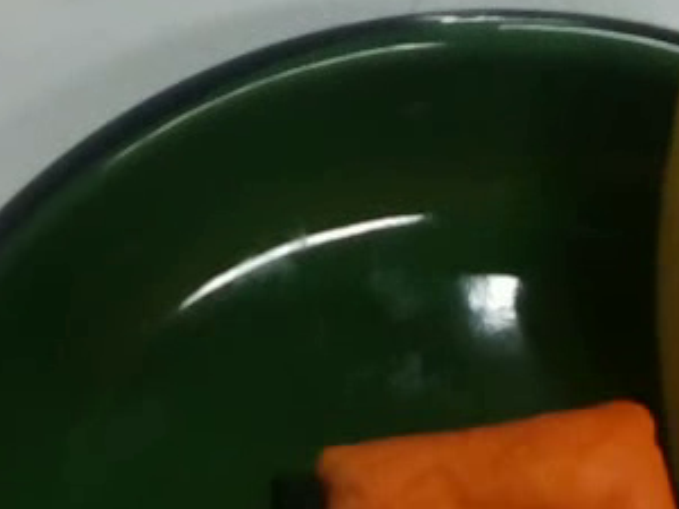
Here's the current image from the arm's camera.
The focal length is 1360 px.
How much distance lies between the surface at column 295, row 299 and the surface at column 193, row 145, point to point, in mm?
34 mm.

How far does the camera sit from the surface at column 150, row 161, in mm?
228 mm.

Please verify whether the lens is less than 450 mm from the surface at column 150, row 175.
Yes.

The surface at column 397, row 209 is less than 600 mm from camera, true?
Yes.

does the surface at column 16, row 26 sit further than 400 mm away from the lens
No.

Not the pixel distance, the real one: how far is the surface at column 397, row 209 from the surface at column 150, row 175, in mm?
46 mm.

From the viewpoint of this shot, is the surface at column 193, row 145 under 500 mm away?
Yes.

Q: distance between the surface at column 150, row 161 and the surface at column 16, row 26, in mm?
50 mm.

